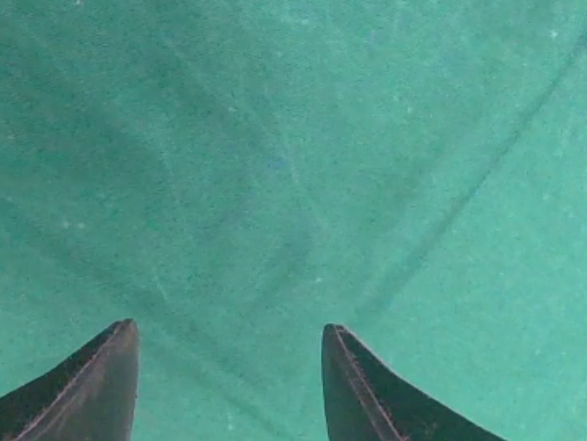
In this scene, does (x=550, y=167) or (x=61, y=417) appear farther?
(x=550, y=167)

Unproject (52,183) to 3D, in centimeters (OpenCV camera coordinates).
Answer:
(-6.9, -1.1, 18.0)

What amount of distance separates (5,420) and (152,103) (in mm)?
114

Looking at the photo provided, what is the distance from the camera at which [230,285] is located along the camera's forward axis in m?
0.208

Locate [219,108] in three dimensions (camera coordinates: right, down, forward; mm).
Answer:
(-22, -33, 189)

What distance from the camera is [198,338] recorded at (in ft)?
0.692

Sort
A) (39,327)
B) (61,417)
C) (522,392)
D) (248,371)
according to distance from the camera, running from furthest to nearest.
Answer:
(522,392) → (248,371) → (39,327) → (61,417)

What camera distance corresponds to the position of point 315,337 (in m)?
0.224

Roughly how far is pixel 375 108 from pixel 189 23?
0.063 meters

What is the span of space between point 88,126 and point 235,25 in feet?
0.165

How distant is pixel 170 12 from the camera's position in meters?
0.176

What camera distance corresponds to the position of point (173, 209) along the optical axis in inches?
7.64

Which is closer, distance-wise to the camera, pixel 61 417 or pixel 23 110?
pixel 61 417

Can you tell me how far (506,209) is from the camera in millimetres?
231

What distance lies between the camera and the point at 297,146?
0.656 ft

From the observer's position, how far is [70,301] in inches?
7.61

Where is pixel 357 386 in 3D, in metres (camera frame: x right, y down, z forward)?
(0.010, 0.027, 0.102)

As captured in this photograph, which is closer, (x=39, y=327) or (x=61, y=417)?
(x=61, y=417)

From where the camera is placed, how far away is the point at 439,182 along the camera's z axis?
8.62 inches

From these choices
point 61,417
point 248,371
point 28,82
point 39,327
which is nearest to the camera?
point 61,417

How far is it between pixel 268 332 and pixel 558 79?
0.129 meters

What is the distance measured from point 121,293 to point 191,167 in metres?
0.046

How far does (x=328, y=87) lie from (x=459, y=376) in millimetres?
126
